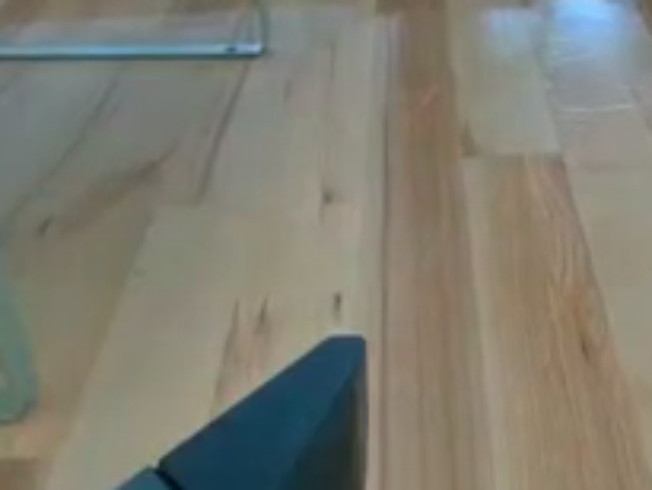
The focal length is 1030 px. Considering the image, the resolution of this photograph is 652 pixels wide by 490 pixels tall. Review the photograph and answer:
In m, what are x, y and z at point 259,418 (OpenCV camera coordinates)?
(-0.005, 0.014, 0.086)

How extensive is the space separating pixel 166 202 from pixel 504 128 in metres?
0.163

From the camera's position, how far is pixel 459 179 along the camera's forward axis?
456 millimetres

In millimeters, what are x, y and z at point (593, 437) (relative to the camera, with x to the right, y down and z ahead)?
(83, 59, 312)

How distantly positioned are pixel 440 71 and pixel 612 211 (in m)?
0.171

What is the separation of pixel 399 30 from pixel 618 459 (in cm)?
37.0

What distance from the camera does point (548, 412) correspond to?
32.4 cm

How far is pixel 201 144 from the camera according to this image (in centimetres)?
51.5

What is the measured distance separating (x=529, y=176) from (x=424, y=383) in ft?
0.475

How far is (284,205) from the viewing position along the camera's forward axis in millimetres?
454

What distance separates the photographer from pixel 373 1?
0.663 m

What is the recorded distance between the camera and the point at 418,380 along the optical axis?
34.6cm

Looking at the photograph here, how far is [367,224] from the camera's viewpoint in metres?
0.433

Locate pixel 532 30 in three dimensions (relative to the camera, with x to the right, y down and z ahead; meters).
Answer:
(0.123, -0.127, 0.595)

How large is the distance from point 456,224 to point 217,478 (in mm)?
357

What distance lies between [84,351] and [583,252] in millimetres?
190

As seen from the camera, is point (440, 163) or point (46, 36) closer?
point (440, 163)

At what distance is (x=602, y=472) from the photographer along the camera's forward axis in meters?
0.300

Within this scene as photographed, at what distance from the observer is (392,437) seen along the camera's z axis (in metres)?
0.324
